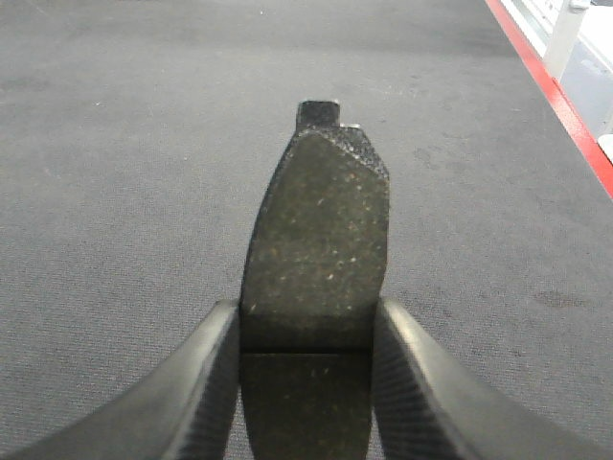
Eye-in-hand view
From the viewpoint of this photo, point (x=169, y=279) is 40.0 centimeters away.
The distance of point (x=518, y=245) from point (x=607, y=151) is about 26.3 centimeters.
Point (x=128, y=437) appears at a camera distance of 6.5 centimeters.
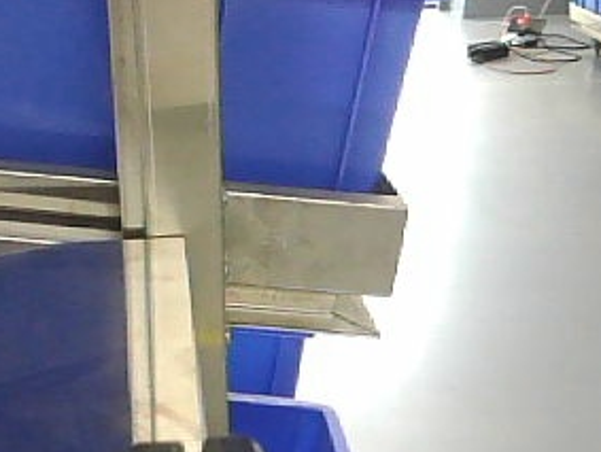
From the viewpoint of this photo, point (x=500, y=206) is 300.4 centimeters away.
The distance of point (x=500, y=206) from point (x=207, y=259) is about 243.1 centimeters.
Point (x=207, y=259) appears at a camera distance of 65.1 centimeters.
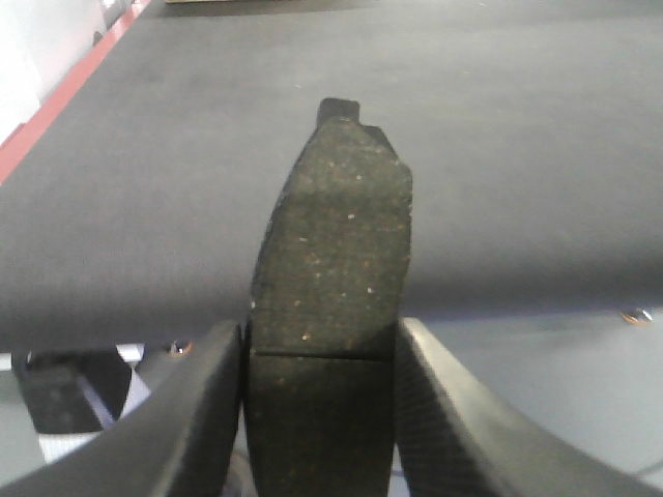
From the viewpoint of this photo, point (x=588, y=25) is 99.9 centimeters away.
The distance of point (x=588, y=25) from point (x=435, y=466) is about 113.1 centimeters.
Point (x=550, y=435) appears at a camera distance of 7.5 centimeters.
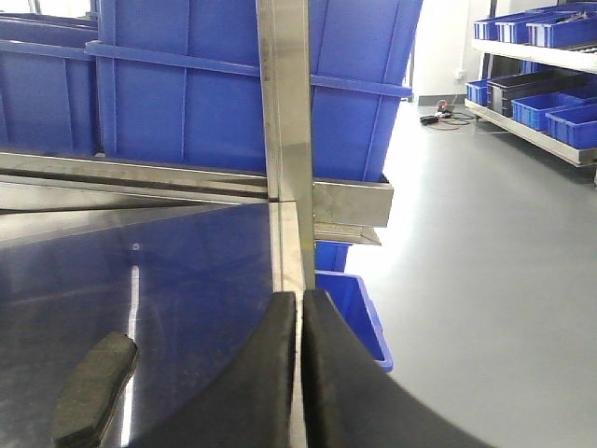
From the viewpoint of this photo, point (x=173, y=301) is 42.8 centimeters away.
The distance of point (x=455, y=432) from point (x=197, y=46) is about 66.9 centimeters.
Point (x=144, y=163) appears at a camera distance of 68.1 centimeters.
